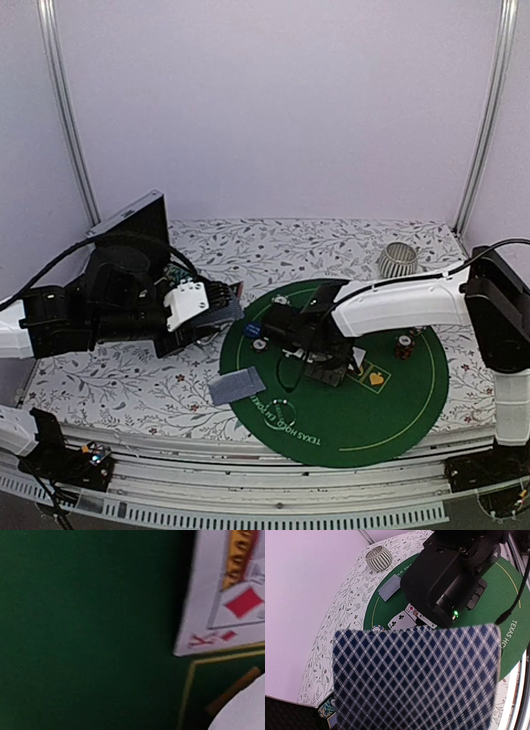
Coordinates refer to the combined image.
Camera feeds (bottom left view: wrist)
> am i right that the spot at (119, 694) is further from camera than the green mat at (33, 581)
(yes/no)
Yes.
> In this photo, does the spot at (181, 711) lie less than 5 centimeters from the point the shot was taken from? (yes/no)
No.
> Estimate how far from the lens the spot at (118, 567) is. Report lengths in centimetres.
7.6
